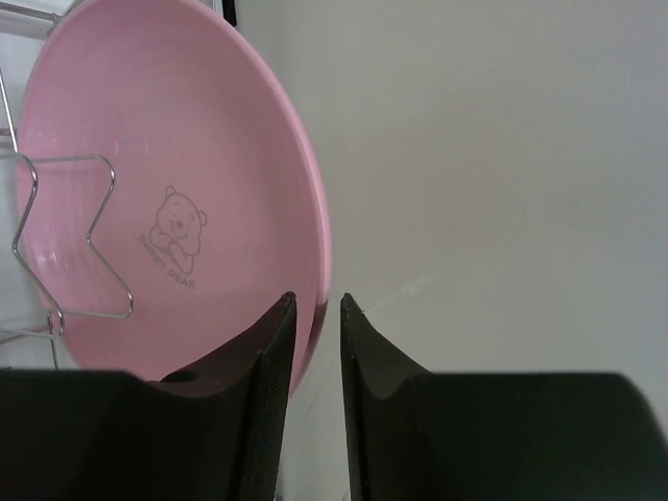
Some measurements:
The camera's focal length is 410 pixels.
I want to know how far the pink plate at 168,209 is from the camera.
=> It's roughly 18.9 cm from the lens.
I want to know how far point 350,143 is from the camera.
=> It's roughly 35.1 cm from the lens.
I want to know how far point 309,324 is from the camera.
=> It's roughly 14.6 cm from the lens.
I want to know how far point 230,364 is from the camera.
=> It's roughly 8.2 cm from the lens.
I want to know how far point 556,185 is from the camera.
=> It's roughly 26.3 cm from the lens.
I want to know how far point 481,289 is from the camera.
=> It's roughly 31.0 cm from the lens.
